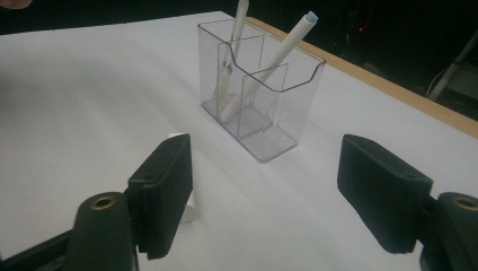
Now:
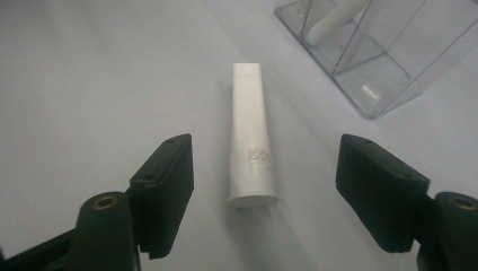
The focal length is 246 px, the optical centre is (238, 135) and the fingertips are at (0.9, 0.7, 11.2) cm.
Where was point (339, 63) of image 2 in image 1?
[243, 131]
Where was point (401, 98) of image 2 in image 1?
[283, 148]
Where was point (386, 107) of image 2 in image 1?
[273, 154]
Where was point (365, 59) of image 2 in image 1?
[260, 128]
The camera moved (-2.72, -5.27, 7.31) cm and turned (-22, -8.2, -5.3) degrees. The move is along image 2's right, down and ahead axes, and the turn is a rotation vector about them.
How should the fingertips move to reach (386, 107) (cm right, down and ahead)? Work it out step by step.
Same point in image 1: (273, 154)
Lens distortion: small
Corrected for the turn = (273, 154) rotated by (22, 8.2, 5.3) degrees = (315, 61)
Disparity in x = 315 - 386 = -71 px
Pixels from centre = 315 - 238 = 77 px
Depth = (focal length * move right - pixels from centre * move ahead) / disparity = (246 * (-2.72) - 77 * 7.31) / (-71) = (-669.12 - 562.87) / (-71) = -1231.99 / (-71) = 17.4 cm
Right of the camera = (x - centre x) * depth / focal length = (386 - 238) * 17.4 / 246 = 10.5 cm
Down from the camera = (y - centre y) * depth / focal length = (107 - 135) * 17.4 / 246 = -2.0 cm
From the fingertips = (right, down, depth) - fingertips = (10.5, -2.0, 17.4) - (0.9, 0.7, 11.2) = (9.6, -2.7, 6.2) cm
Would closing now pinch that exact spot? no
